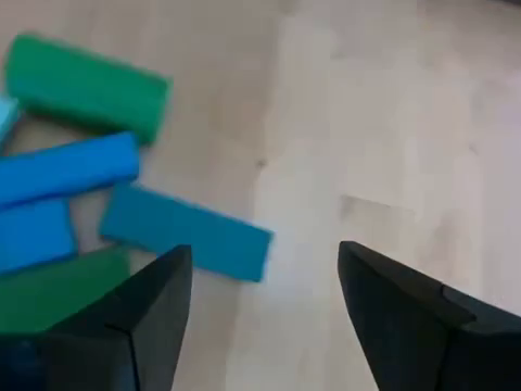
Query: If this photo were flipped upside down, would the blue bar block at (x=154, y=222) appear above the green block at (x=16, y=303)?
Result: no
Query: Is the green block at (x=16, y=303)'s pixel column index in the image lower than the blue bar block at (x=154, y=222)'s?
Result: yes
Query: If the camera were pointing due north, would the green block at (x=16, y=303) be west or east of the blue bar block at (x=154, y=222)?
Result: west
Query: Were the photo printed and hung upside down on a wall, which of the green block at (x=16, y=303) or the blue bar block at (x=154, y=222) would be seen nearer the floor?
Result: the blue bar block
